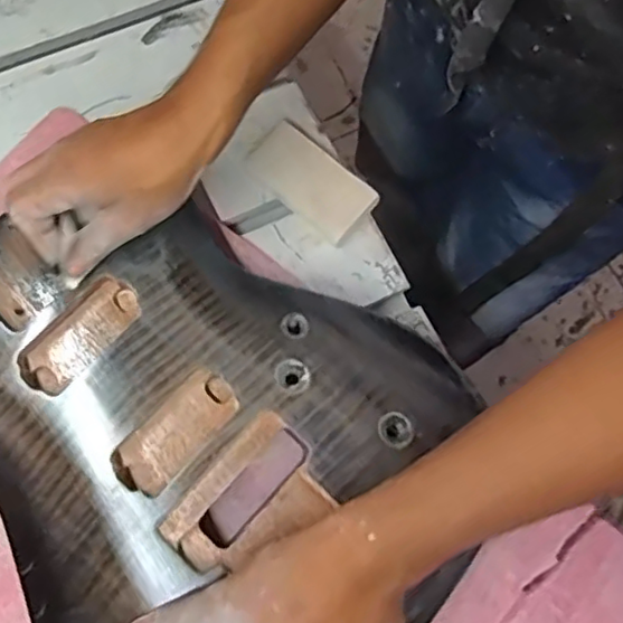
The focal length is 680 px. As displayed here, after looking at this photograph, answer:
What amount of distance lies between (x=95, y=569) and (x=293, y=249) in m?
0.252

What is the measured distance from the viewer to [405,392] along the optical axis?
447 millimetres

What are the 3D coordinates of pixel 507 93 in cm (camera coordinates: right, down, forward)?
(15.8, -17.7, 55.2)

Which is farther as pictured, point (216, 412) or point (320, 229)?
point (320, 229)

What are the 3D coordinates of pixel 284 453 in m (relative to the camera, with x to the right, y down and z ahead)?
(-0.019, 0.097, 0.479)

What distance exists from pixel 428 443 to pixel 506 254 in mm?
300

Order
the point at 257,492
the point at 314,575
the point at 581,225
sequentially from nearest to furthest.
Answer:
the point at 314,575
the point at 257,492
the point at 581,225

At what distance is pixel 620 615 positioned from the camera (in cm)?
46.8

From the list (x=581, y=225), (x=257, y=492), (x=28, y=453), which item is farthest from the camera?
(x=581, y=225)

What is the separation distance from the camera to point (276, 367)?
17.18 inches

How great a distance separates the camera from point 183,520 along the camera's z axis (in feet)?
1.354

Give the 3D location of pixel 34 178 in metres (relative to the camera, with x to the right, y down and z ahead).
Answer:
(-0.168, -0.080, 0.393)

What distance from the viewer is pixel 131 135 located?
1.267 ft

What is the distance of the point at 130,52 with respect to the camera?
53.7 centimetres

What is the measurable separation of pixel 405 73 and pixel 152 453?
463 mm

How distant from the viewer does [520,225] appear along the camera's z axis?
65.6cm

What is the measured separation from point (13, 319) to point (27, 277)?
0.030m

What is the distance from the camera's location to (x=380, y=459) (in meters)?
0.433

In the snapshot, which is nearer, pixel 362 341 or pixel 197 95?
pixel 197 95

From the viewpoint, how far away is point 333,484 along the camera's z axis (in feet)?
1.386

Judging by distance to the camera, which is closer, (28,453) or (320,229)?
(28,453)

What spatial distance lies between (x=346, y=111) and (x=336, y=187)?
0.955 meters

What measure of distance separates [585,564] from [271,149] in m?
0.358
